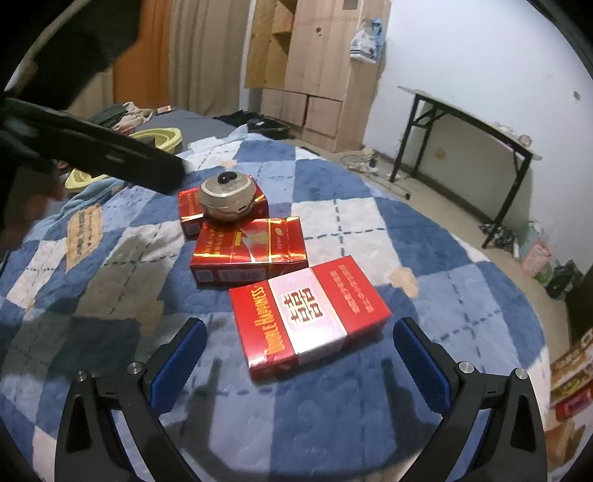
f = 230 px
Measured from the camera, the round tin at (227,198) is eighteen centimetres away.
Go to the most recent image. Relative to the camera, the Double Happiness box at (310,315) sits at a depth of twelve centimetres.
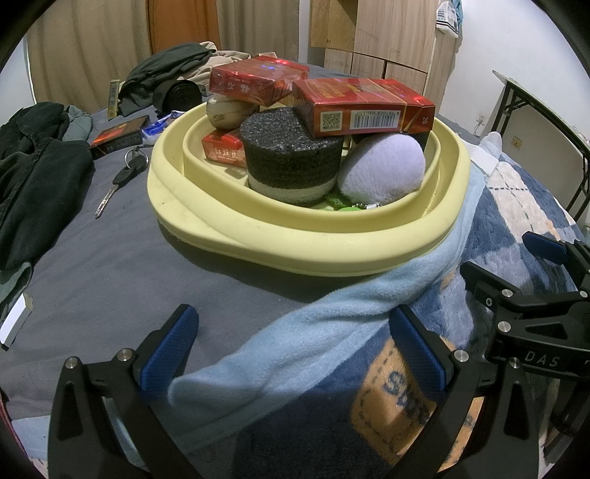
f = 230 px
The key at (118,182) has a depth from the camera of sixteen centimetres.
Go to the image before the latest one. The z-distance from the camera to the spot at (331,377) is eleven centimetres.
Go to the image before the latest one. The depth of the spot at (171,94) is one hundred forty-five centimetres.
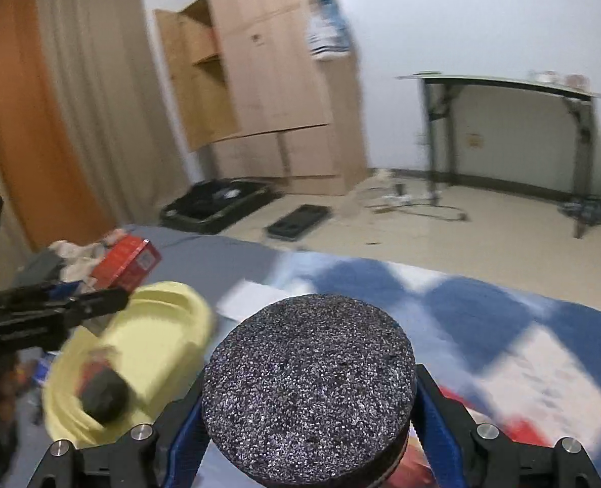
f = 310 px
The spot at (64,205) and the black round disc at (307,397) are two hundred seven centimetres apart.
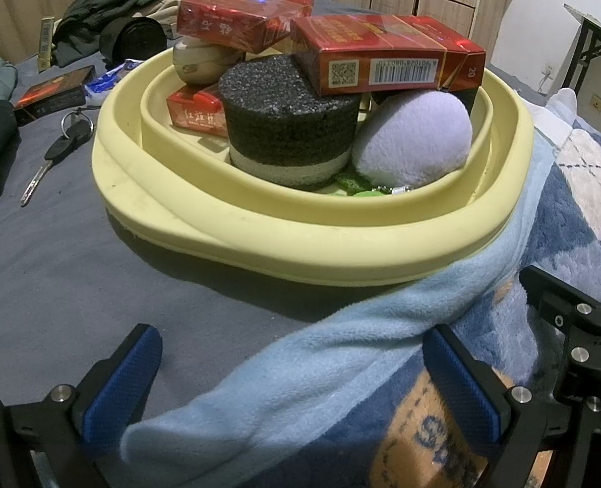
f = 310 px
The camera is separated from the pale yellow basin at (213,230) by ten centimetres.
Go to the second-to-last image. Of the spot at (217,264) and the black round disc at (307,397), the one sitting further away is the spot at (217,264).
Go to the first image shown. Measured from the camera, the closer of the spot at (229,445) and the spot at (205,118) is the spot at (229,445).
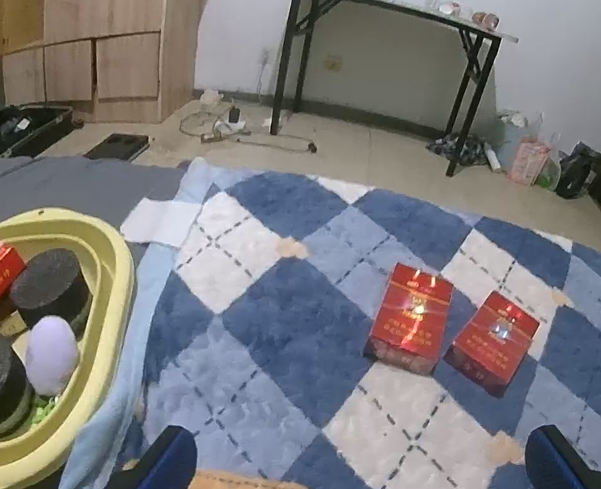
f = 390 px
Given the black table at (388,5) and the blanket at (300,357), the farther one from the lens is the black table.
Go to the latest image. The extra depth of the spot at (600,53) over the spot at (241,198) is one hundred centimetres.
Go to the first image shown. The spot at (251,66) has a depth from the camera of one hundred sixty-three centimetres.
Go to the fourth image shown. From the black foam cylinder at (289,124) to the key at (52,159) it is seventeen centimetres.
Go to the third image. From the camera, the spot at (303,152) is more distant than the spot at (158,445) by one hundred eighty-two centimetres.
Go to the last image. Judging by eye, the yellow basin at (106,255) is thirty centimetres from the camera.
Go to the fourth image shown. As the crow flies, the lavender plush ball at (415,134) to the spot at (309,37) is six centimetres.
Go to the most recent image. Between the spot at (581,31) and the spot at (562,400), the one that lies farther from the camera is the spot at (581,31).
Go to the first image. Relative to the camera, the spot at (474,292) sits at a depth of sixteen centimetres.
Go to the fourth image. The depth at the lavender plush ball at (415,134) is eleven centimetres.
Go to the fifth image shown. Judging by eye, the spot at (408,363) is twenty-six centimetres from the camera.
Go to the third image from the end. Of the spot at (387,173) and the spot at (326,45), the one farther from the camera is the spot at (387,173).
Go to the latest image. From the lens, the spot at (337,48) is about one hundred seventy-seven centimetres away.
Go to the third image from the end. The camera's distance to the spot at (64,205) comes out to one hundred fifty-two centimetres.
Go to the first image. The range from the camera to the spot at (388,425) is nine centimetres.
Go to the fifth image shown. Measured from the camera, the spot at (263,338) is twenty-eight centimetres away.
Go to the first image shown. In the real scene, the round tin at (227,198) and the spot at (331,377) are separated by fifteen centimetres, point to point.
